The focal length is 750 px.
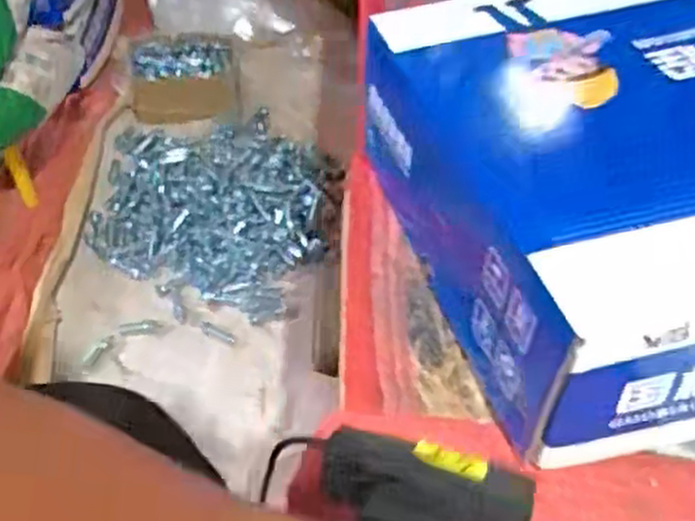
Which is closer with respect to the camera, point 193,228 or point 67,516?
point 67,516

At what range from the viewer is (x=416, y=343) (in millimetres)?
473

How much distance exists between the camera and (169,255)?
41.13 inches

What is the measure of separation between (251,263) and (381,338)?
1.917 ft

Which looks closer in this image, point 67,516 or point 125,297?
point 67,516

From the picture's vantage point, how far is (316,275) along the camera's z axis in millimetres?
1065

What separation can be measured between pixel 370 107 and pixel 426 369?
0.198 metres

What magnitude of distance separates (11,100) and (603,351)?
76.8 centimetres

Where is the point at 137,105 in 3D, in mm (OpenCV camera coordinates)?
(-350, -257, 1216)

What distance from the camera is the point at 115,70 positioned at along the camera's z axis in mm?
1239

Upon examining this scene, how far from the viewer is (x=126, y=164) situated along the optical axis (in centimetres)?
116.4

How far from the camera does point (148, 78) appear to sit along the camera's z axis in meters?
1.214

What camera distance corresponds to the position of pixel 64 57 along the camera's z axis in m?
0.920

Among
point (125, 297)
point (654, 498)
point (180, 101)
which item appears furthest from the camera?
point (180, 101)

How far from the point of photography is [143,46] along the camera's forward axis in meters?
1.215

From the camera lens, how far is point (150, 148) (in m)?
1.184

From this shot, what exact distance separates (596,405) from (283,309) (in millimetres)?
691

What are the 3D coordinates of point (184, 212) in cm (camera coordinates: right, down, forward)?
(-23.7, -6.9, 105.9)

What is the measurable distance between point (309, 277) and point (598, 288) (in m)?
0.725

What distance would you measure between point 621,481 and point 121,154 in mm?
958

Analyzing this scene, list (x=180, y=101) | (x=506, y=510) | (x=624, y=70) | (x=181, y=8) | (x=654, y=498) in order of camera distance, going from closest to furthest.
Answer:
(x=506, y=510) < (x=654, y=498) < (x=624, y=70) < (x=180, y=101) < (x=181, y=8)

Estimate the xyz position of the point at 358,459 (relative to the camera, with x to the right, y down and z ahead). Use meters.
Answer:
(0.003, 0.067, 0.255)

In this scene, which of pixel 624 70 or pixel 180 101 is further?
pixel 180 101
